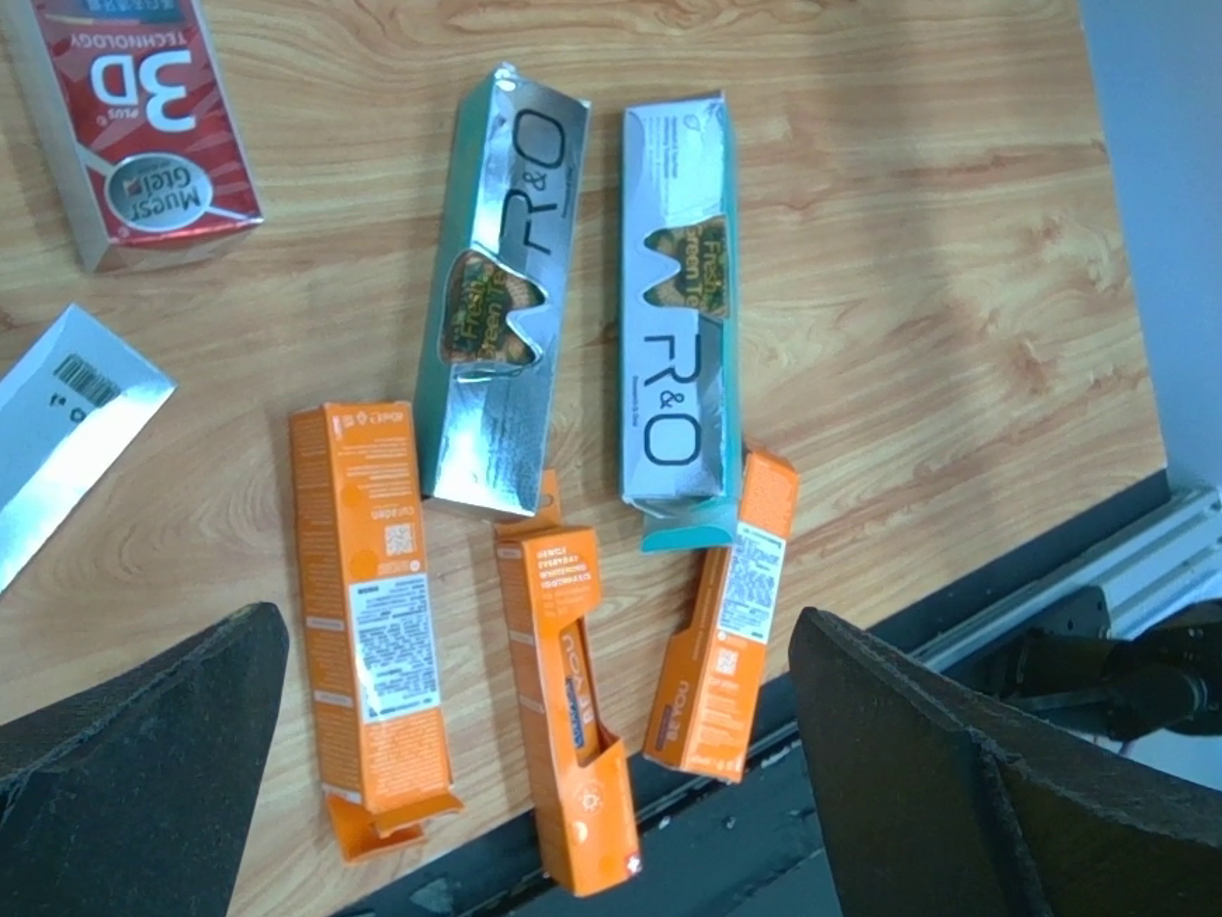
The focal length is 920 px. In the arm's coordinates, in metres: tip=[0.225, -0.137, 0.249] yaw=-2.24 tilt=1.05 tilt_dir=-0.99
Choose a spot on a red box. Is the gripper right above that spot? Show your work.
Red box: pixel (118, 72)
Spot straight below the gripper: (239, 608)
Offset right in the image ≈ -0.057 m
Offset up in the image ≈ 0.180 m
Image right, in the arm's axes = (cos(yaw), sin(yaw)) = (cos(-2.24), sin(-2.24)) = (-0.620, -0.784)
Image up, in the arm's axes = (-sin(yaw), cos(yaw)) = (0.784, -0.620)
Move = offset right × image right + offset up × image up = -0.057 × (-0.620, -0.784) + 0.180 × (0.784, -0.620) = (0.176, -0.067) m
Target = tip + move = (0.225, -0.137) + (0.176, -0.067) = (0.401, -0.204) m
Length of the move = √(0.176² + (-0.067)²) = 0.188 m
Lined up (within 0.02 m)? 0.188 ≥ 0.02, so no
